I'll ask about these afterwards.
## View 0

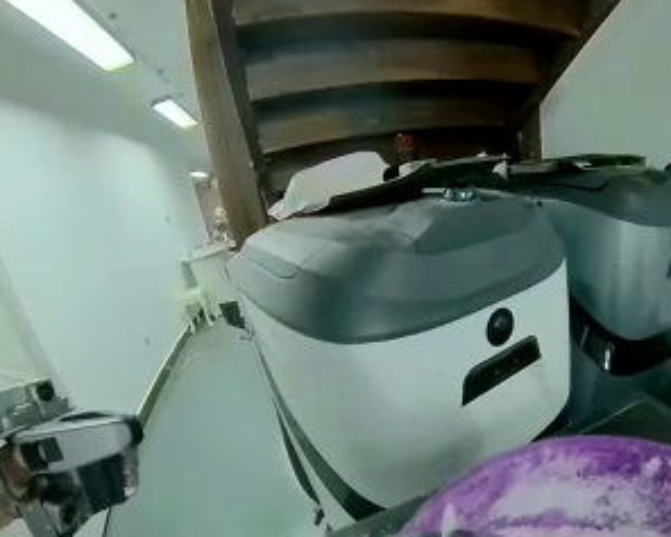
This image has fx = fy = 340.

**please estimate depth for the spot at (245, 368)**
about 2.70 m

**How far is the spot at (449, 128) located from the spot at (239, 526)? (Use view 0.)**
about 2.00 m

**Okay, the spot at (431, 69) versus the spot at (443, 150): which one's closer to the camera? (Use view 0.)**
the spot at (431, 69)

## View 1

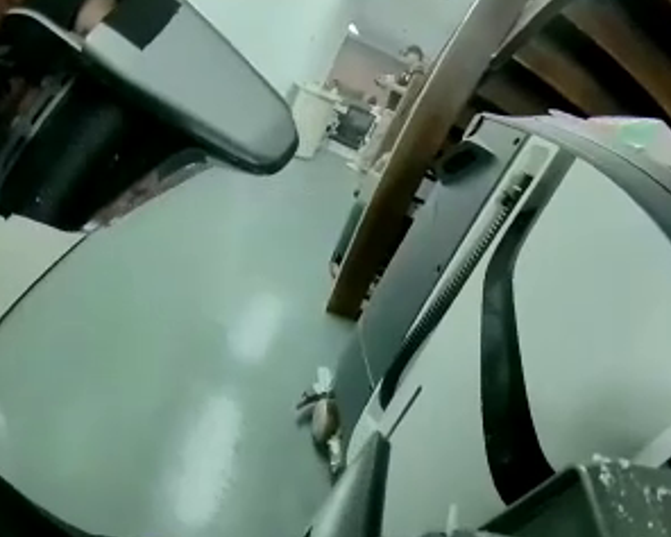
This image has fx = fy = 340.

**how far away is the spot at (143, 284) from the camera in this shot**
about 1.55 m

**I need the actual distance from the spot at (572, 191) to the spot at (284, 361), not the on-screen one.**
about 1.16 m

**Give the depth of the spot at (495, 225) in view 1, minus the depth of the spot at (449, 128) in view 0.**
-1.06 m

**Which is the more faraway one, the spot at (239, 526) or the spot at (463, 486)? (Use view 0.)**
the spot at (239, 526)

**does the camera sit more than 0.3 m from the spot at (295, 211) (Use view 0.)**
yes

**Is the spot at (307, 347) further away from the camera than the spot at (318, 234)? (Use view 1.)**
no

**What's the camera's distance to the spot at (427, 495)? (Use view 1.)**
about 0.46 m

